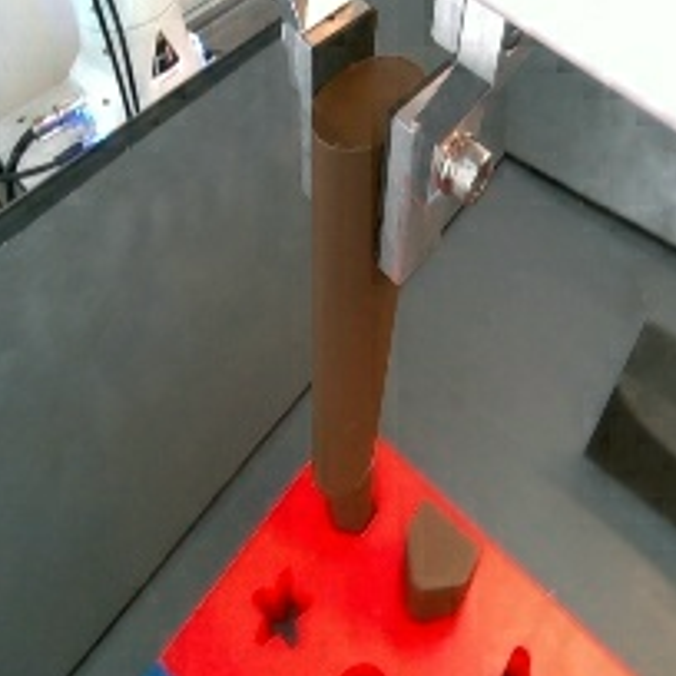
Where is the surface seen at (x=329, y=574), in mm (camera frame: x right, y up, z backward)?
(-5, -117, -345)

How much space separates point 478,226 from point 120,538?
41.9cm

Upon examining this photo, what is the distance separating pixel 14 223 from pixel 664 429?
1.701ft

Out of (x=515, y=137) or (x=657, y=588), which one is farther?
(x=515, y=137)

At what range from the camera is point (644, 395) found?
0.450m

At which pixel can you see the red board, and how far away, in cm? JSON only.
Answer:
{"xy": [276, 564], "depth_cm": 34.9}

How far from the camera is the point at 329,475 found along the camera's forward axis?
0.234m

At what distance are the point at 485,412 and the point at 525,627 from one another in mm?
159

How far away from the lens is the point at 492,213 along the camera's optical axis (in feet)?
1.898

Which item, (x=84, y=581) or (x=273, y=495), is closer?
(x=84, y=581)

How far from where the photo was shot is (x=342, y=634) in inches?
12.88

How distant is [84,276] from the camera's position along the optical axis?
37.0 centimetres

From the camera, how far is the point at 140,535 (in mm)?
391

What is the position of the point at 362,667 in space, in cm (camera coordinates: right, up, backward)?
(1.5, -15.2, -32.2)

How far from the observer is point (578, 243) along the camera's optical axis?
21.72 inches

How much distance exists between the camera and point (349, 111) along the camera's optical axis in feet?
0.424

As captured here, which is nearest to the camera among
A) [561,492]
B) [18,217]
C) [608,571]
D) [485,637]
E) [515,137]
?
[485,637]

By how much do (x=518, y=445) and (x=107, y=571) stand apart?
1.085 feet
